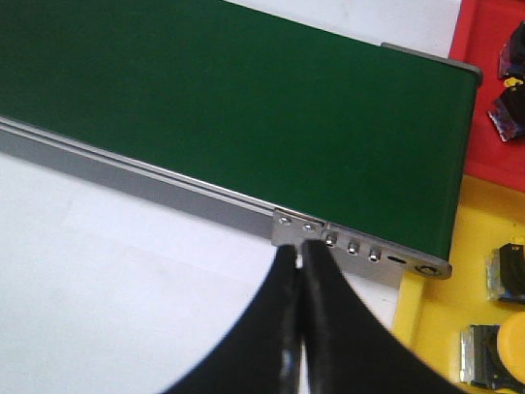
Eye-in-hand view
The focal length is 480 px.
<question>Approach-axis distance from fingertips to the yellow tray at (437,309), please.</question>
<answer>approx. 18.2 cm</answer>
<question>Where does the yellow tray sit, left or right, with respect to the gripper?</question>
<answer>right</answer>
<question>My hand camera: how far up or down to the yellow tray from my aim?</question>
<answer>down 15.4 cm</answer>
